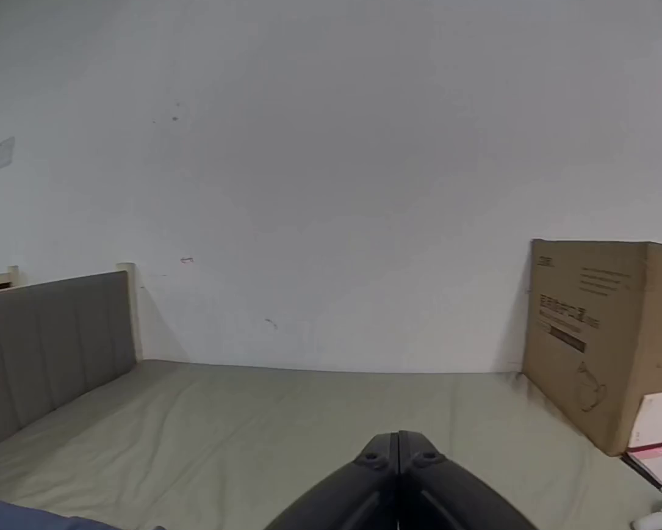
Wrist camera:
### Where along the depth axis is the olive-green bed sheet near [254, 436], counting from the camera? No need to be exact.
It's about 73 centimeters away.

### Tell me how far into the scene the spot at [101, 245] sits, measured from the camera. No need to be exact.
Estimated at 130 centimeters.

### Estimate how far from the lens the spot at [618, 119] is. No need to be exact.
It's about 96 centimeters away.

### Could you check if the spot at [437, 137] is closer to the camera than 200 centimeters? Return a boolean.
True

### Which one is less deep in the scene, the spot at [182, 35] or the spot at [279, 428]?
Going with the spot at [279, 428].

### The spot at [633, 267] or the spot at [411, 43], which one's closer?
The spot at [633, 267].

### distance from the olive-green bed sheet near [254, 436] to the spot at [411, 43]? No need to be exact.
approx 133 centimeters

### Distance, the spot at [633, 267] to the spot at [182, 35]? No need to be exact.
They're about 175 centimeters apart.

